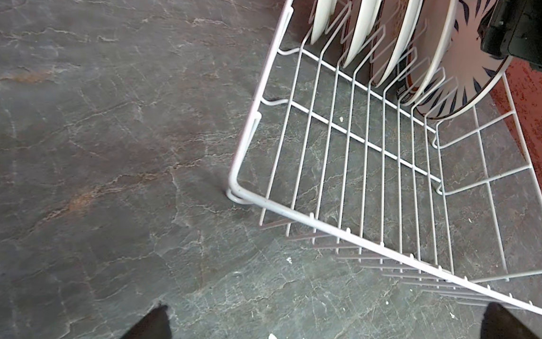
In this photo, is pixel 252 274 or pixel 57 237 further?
pixel 252 274

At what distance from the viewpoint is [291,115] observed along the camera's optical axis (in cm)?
36.3

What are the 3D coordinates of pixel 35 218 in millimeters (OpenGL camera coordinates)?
(-147, -28, -239)

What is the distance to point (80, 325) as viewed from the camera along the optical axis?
227 millimetres

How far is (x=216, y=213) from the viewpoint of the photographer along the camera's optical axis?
287mm

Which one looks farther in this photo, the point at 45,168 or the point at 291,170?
the point at 291,170

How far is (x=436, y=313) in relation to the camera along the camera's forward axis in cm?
33.4

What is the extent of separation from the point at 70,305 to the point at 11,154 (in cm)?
10.2

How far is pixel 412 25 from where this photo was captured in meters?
0.309

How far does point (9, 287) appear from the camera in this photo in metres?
0.222

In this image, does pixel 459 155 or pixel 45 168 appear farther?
pixel 459 155

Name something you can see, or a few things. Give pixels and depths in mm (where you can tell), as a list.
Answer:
- white wire dish rack (366,178)
- dark stone floor (47,105): 266 mm
- black-striped plate (465,65)

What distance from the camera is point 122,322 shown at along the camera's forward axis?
23.6cm

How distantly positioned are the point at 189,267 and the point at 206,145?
3.91 inches

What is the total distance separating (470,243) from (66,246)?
1.412 feet

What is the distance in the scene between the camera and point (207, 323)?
0.831ft

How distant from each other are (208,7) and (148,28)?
0.080 meters

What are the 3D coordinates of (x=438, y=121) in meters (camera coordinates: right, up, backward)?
(0.252, 0.068, -0.439)
